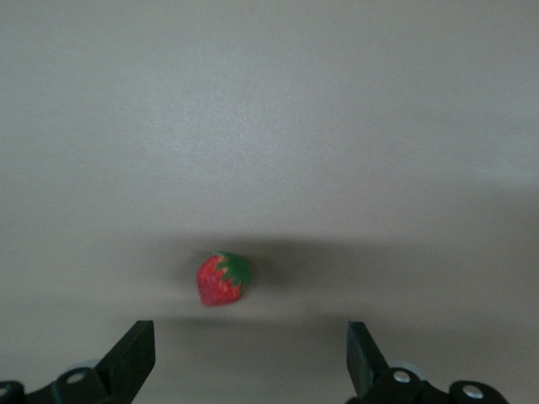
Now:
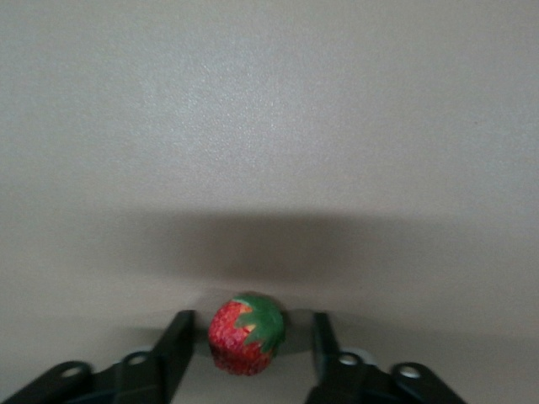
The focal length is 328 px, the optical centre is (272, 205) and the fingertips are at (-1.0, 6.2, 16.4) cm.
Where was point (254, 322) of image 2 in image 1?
[227, 267]
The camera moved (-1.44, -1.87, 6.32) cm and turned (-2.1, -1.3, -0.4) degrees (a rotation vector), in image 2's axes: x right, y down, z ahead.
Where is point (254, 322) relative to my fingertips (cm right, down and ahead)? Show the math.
Same point in image 1: (227, 267)
Lens distortion: small
Corrected for the turn = (227, 267) rotated by (2.1, 1.3, 0.4) degrees = (234, 254)
Shift in y = 254 - 322 = -68 px
Pixels from centre = 254 - 205 = 49 px
Depth = (focal length * move down - pixels from centre * move ahead) / shift = (328 * (-1.87) - 49 * 6.32) / (-68) = (-613.36 - 309.68) / (-68) = -923.04 / (-68) = 13.6 cm
Right of the camera = (x - centre x) * depth / focal length = (254 - 272) * 13.6 / 328 = -0.7 cm
Down from the camera = (y - centre y) * depth / focal length = (322 - 205) * 13.6 / 328 = 4.9 cm
Offset = (right, down, depth) - fingertips = (-0.7, 4.9, 13.6) - (-1.0, 6.2, 16.4) = (0.3, -1.3, -2.8) cm
Would the fingertips close on that exact spot? maybe
